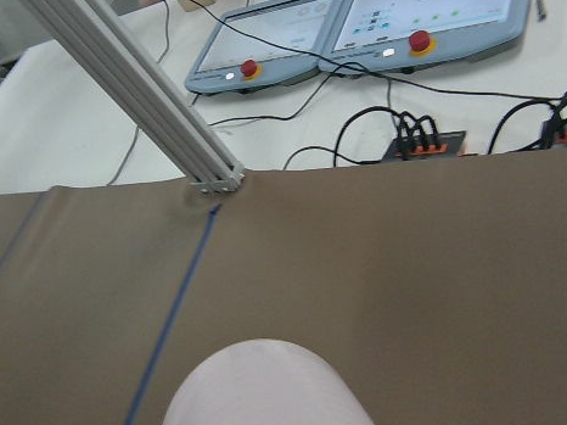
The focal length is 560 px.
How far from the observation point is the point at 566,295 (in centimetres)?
44.2

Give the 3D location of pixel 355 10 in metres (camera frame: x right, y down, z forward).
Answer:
(0.119, -0.333, 0.919)

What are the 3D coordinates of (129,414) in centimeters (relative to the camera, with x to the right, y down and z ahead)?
(-15.6, 20.4, 57.2)

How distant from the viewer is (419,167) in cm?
57.6

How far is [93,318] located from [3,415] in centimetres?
15.1

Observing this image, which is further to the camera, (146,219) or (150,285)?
(146,219)

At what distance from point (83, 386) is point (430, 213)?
1.368 feet

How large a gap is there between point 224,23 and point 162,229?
1.859ft

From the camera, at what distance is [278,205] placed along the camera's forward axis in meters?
0.641

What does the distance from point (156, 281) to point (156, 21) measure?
89.7 cm

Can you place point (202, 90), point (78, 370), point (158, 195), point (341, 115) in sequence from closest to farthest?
point (78, 370) < point (158, 195) < point (341, 115) < point (202, 90)

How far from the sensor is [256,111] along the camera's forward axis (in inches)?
37.23

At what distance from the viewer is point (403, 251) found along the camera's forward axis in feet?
1.738

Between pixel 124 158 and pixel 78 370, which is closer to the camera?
pixel 78 370

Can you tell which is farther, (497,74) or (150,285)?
(497,74)

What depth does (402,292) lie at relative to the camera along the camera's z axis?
0.507 m

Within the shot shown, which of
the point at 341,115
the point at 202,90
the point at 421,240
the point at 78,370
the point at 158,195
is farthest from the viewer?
the point at 202,90

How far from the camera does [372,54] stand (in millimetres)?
832

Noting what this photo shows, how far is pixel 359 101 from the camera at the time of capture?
2.736ft

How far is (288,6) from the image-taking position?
1027 millimetres

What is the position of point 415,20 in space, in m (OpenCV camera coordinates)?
(0.195, -0.284, 0.830)

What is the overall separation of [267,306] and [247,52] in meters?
0.582

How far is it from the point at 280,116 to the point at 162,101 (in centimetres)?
36.4
